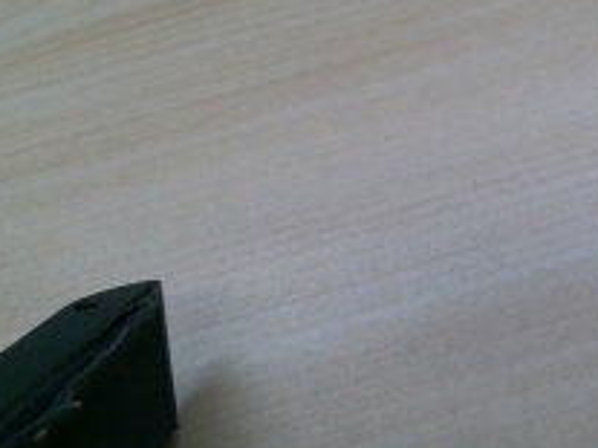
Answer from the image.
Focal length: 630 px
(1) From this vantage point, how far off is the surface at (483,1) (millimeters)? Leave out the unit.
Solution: 133
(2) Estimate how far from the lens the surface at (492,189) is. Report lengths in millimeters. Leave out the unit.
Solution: 111
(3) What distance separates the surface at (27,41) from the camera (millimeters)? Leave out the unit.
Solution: 147
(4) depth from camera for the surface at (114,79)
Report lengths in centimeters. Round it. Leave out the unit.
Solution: 14
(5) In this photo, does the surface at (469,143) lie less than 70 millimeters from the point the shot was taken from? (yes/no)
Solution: no
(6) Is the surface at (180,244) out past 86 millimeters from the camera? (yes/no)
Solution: yes
